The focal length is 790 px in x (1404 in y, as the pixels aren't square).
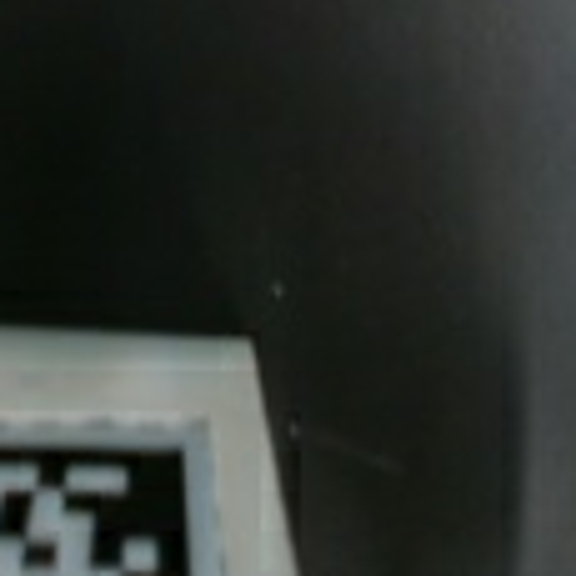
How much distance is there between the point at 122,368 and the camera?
7.9 cm

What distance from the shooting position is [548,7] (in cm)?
8.6

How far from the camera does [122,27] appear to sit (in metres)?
0.079

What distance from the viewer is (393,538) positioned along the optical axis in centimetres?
9.4

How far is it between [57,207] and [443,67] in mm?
41

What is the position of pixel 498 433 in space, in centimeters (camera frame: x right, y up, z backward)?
(2.4, -0.9, -9.4)

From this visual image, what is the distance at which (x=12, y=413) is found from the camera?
71mm

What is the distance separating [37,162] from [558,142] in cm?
5.5

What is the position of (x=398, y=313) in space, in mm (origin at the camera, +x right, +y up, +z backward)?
(12, -2, -89)

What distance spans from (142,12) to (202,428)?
0.025 meters

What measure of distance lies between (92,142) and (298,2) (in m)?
0.023

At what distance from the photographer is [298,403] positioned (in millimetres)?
89

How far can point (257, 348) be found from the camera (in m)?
0.087

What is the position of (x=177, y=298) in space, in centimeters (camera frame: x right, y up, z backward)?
(-1.2, -0.1, -8.5)

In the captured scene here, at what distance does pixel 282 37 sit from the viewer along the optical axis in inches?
3.24

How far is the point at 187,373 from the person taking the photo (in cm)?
8.0

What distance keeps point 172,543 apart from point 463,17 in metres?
0.045
